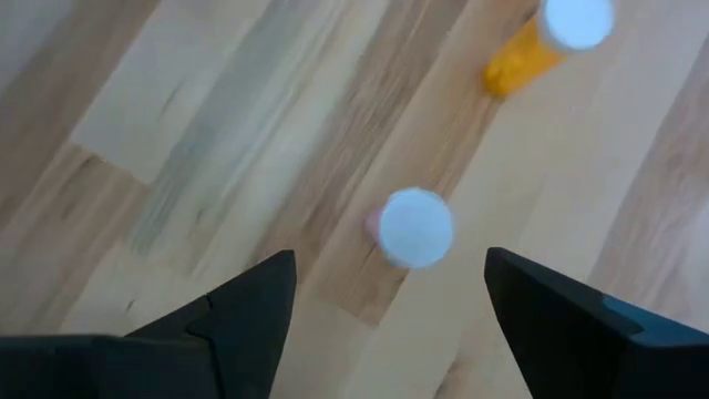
- Alignment to the small pink bottle seen at (412, 226), two components please: lateral and vertical. Use inches.
= 0.3 to the right / 0.2 up
- How much more must the gripper move forward for its fingers to be level with the small pink bottle seen at (412, 226) in inches? Number only.
= 0.8
